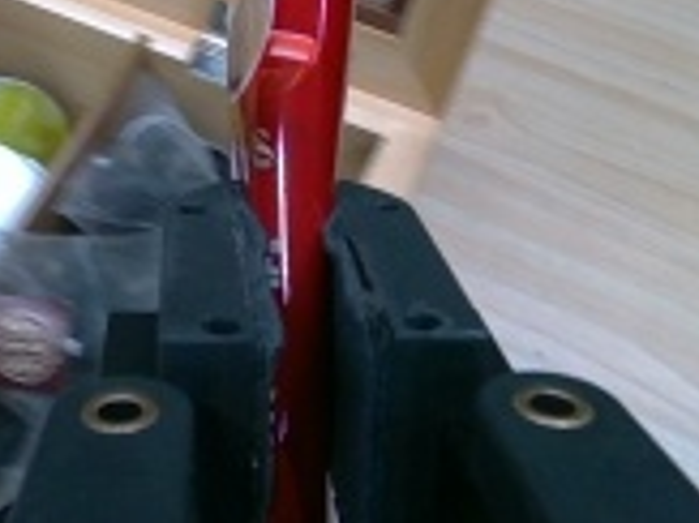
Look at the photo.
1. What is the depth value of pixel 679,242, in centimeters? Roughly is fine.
Somewhere near 33 cm.
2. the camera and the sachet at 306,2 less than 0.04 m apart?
No
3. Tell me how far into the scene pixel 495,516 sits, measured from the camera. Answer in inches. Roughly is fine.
3 in.
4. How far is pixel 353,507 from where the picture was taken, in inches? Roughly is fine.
About 3 in.
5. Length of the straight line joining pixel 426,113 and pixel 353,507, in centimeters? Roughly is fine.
~17 cm
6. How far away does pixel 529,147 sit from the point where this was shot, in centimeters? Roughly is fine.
Its depth is about 34 cm.
